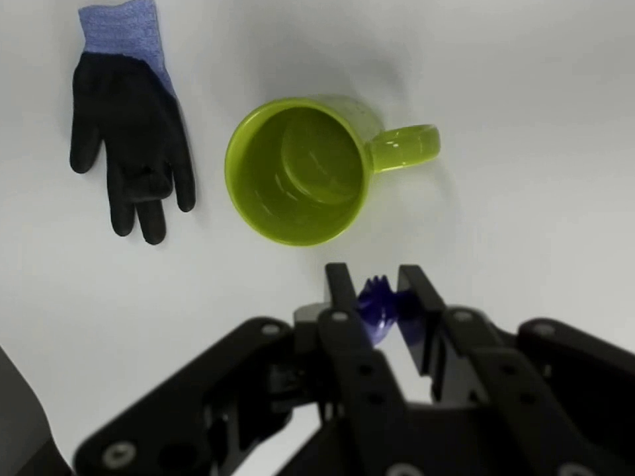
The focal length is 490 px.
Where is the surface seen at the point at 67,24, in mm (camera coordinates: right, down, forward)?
(-208, -179, 395)

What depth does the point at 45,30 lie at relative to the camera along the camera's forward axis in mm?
402

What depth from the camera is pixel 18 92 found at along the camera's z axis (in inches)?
16.86

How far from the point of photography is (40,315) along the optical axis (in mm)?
509

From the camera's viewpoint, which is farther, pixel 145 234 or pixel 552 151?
pixel 145 234

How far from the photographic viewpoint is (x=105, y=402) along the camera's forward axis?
1.720 ft

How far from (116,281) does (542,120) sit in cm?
39.0

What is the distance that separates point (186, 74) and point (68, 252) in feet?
0.736

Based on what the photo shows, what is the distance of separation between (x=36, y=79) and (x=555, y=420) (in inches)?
18.72

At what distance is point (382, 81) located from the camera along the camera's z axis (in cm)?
34.4

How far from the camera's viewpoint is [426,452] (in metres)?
0.077

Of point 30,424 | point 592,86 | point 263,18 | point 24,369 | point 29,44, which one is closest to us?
point 592,86

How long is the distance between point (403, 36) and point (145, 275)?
1.002 ft

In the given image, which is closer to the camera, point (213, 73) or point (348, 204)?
point (348, 204)

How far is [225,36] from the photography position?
363mm

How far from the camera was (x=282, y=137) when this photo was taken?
348 millimetres

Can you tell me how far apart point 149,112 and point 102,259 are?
0.545 feet

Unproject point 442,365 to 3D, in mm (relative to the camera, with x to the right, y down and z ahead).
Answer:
(33, 34, 131)

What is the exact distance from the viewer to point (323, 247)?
394 mm

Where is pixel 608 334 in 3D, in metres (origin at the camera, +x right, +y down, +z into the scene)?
(0.204, 0.068, 0.355)

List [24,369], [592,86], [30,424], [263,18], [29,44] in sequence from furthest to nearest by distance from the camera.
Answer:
[30,424]
[24,369]
[29,44]
[263,18]
[592,86]

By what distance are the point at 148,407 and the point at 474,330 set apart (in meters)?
0.079
